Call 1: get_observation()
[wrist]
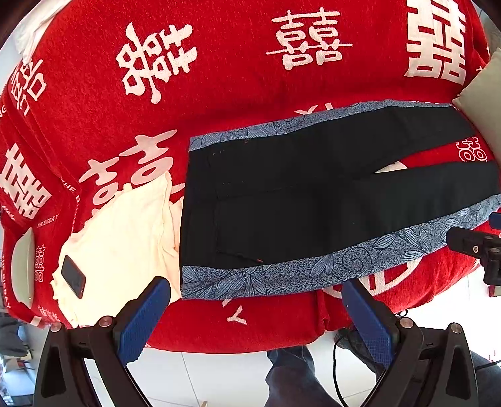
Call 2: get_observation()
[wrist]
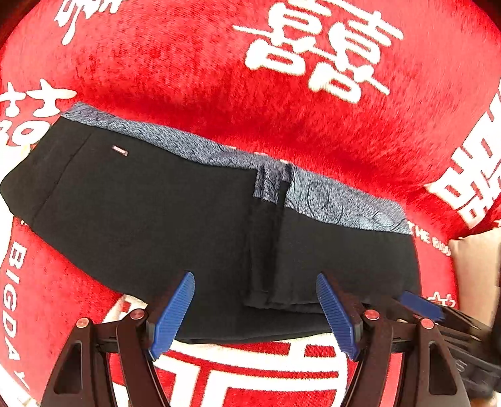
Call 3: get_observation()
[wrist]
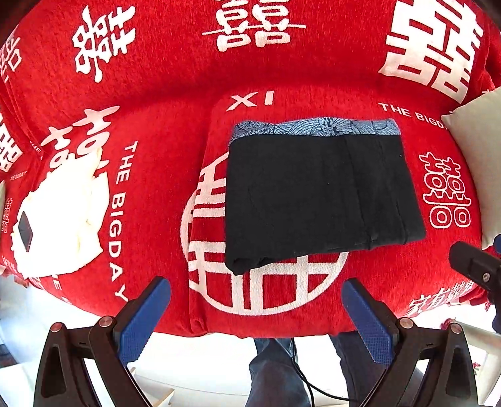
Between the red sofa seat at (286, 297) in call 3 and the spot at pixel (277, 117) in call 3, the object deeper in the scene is the spot at pixel (277, 117) in call 3.
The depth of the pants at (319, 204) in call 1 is three hundred forty-three millimetres.
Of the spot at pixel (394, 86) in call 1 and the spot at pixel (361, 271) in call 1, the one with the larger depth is the spot at pixel (394, 86) in call 1.
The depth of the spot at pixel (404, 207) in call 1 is three hundred one millimetres.
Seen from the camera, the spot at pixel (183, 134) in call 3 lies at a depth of four hundred thirteen millimetres.
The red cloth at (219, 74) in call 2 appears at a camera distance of two hundred twenty-nine millimetres.
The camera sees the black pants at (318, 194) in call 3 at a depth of two hundred fifty-one millimetres.
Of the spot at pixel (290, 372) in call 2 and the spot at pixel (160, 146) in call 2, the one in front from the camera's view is the spot at pixel (290, 372) in call 2.
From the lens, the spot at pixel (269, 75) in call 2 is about two hundred twenty-one millimetres away.
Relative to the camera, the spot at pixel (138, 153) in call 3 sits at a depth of three hundred ninety-one millimetres.
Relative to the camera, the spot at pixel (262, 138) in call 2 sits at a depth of three hundred eleven millimetres.
